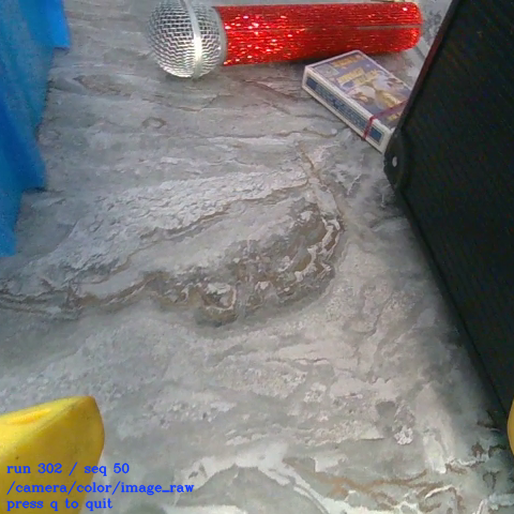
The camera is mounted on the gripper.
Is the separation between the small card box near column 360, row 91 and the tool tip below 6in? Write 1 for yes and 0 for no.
0
